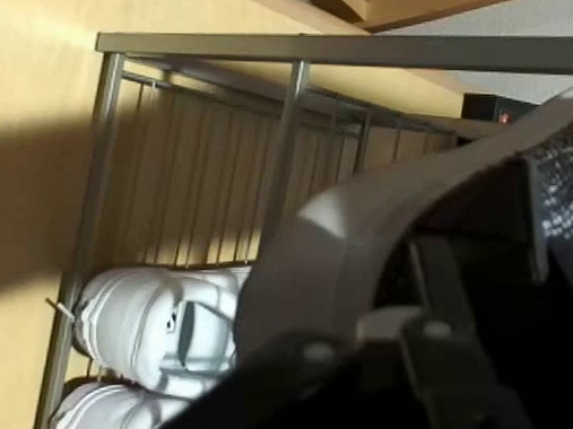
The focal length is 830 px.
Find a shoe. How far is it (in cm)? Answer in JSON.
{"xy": [157, 311], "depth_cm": 59.6}
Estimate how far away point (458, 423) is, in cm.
9.7
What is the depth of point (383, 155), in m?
0.882
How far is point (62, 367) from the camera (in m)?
0.641
